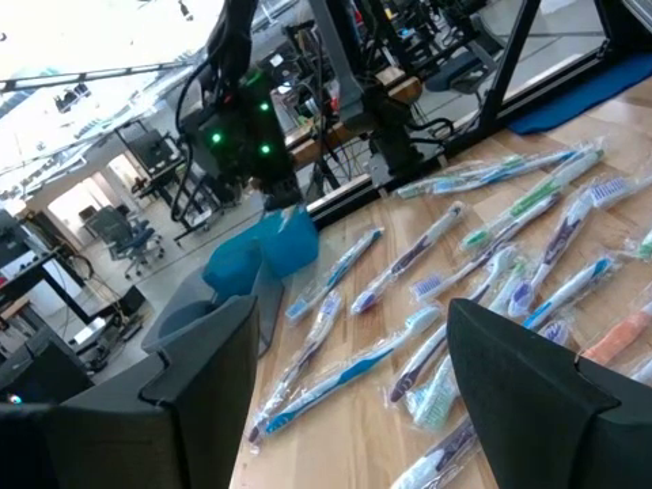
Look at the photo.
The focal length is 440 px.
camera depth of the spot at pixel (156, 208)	430.7cm
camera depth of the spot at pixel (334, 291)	49.4cm
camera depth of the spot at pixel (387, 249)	51.2cm
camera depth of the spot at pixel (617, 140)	43.7cm
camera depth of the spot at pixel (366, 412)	31.4cm
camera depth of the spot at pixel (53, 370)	297.4cm
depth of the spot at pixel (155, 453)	5.2cm
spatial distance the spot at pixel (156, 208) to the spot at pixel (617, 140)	434.3cm
